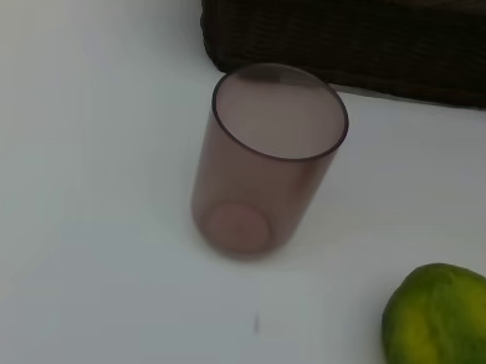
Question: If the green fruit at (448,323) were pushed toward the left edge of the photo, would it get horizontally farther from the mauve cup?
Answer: no

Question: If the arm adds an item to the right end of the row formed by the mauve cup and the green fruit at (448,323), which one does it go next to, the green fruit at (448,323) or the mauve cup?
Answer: the green fruit

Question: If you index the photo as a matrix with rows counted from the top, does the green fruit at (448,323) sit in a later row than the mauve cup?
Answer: yes

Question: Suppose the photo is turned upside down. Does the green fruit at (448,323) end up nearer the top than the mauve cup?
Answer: yes

